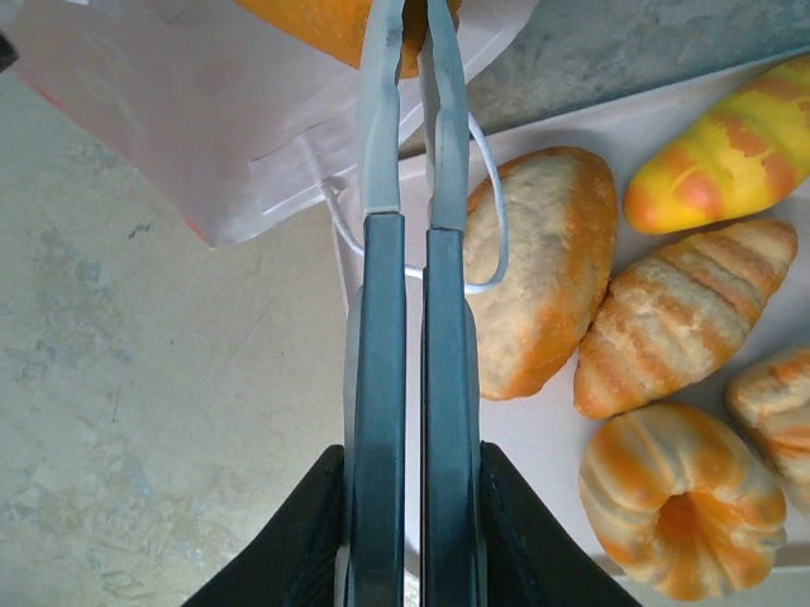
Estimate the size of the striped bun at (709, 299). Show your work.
Real size ≈ 12.1 cm
Edge pixels: (578, 365), (794, 257)
Size in pixels = √((794 - 578)² + (365 - 257)²) = 241 px
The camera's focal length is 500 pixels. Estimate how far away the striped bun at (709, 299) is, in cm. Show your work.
Distance = focal length × real size / size in pixels = 500 × 12.1 / 241 = 25.1 cm
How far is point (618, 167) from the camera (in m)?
0.297
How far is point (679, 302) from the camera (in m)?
0.245
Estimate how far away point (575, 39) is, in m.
0.311
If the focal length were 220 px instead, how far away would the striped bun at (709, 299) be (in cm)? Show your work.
Distance = focal length × real size / size in pixels = 220 × 12.1 / 241 = 11.0 cm
